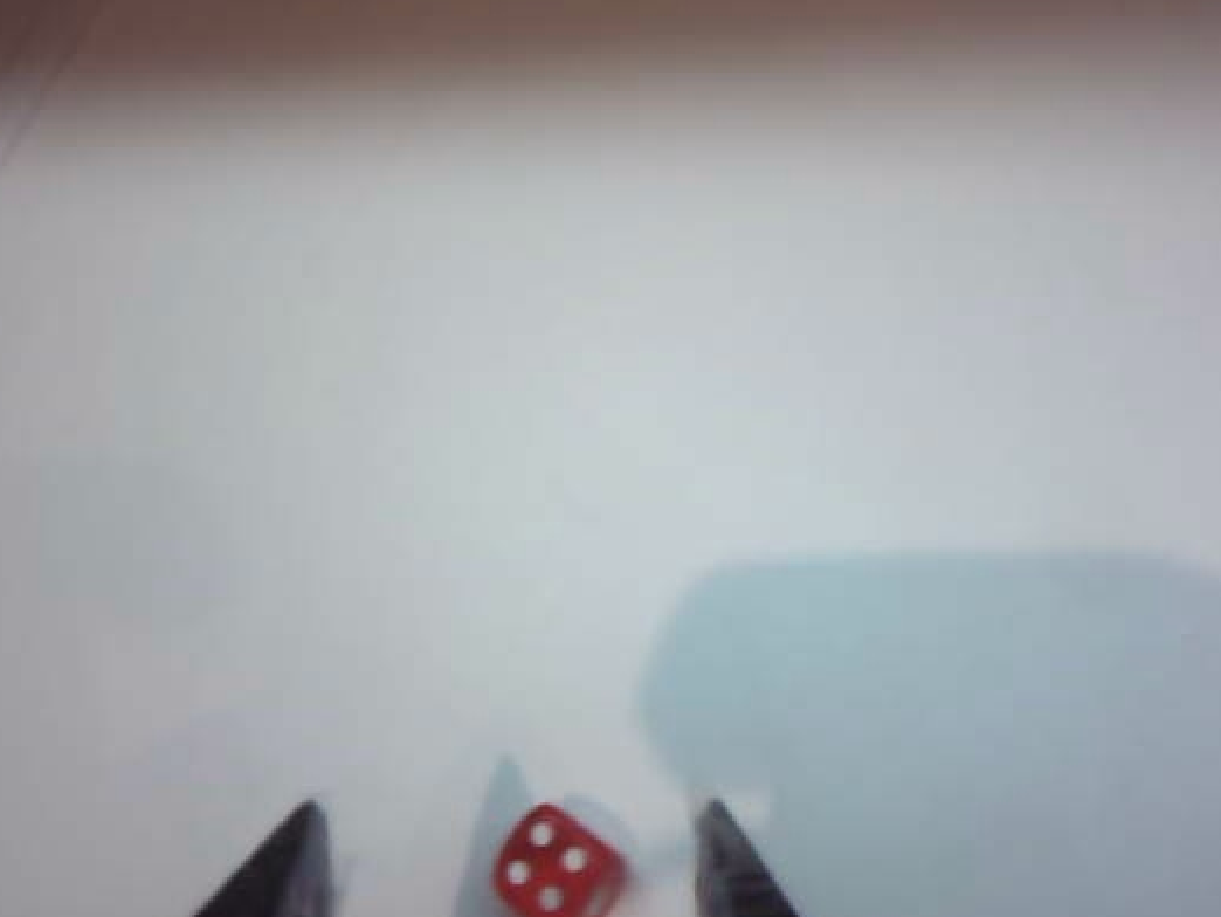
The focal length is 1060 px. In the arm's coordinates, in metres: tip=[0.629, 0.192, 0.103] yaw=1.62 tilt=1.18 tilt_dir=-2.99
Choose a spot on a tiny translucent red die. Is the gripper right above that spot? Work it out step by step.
Tiny translucent red die: at (555, 873)
Where the gripper would land: (620, 886)
Error right in the picture ≈ -0.007 m
Error up in the picture ≈ 0.001 m
Picture right, in the arm's axes = (cos(yaw), sin(yaw)) = (cos(1.62), sin(1.62)) = (-0.049, 0.999)
Picture up, in the arm's axes = (-sin(yaw), cos(yaw)) = (-0.999, -0.049)
Move = error right × picture right + error up × picture up = -0.007 × (-0.049, 0.999) + 0.001 × (-0.999, -0.049) = (-0.001, -0.007) m
New position = tip + move = (0.629, 0.192) + (-0.001, -0.007) = (0.628, 0.185) m
Length of the move = √((-0.001)² + (-0.007)²) = 0.007 m
Lined up (within 0.02 m)? 0.007 < 0.02, so yes
